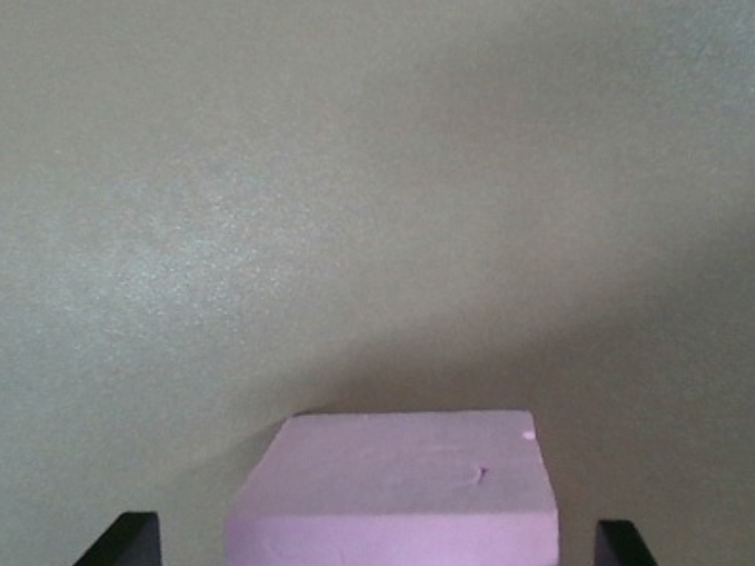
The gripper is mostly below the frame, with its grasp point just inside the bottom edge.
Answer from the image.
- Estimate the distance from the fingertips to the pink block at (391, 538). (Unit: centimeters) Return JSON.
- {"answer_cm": 3.2}
